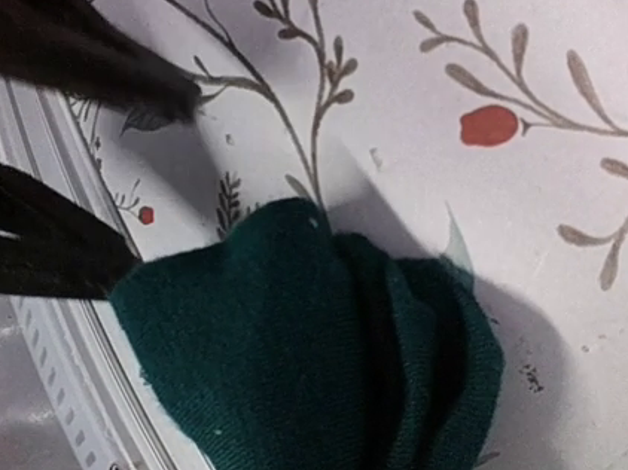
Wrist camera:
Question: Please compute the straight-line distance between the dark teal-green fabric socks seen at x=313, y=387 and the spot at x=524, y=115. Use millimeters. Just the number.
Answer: 54

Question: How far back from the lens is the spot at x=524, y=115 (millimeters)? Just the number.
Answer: 76

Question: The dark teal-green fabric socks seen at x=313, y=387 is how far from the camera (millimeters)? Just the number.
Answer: 70

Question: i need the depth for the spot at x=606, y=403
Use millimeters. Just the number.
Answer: 72

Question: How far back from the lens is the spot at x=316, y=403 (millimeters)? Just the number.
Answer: 69

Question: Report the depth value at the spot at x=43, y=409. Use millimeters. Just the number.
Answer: 234

